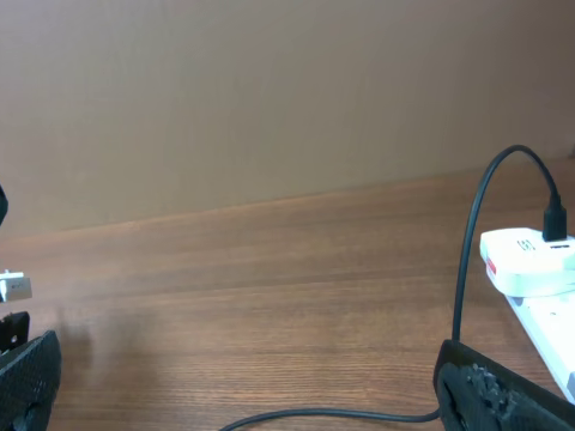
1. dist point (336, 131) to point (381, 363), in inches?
Straight line: 14.6 inches.
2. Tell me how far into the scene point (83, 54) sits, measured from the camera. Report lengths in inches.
It's roughly 22.0 inches from the lens.
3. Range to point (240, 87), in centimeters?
Somewhere near 57.1 centimeters.
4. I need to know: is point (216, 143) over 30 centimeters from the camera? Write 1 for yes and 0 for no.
1
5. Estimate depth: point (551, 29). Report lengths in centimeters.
Point (551, 29) sits about 52.1 centimeters away.
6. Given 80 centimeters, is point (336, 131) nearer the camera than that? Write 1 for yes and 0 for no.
1
